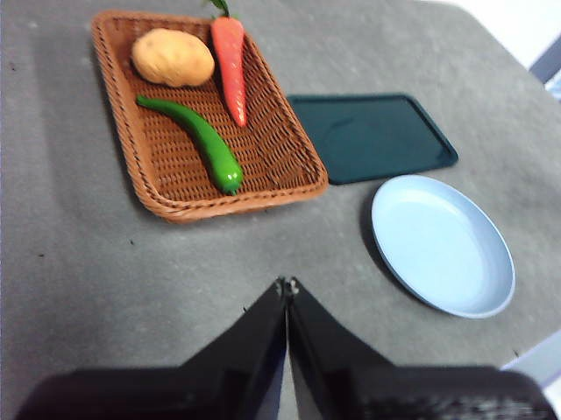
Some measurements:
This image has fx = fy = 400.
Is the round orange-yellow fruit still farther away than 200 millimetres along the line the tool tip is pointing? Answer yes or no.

yes

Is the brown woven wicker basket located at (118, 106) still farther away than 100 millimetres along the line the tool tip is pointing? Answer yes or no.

yes

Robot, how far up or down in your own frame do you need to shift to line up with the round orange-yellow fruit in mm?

up: 76 millimetres

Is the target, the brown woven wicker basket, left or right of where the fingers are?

left

